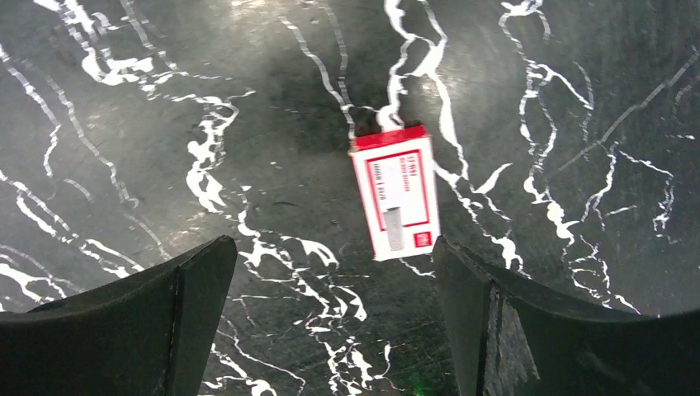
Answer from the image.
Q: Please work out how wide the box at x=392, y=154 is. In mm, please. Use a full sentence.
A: The true width of the box at x=392, y=154 is 37 mm.
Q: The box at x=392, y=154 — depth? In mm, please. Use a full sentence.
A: From the viewpoint of this photo, the box at x=392, y=154 is 171 mm away.
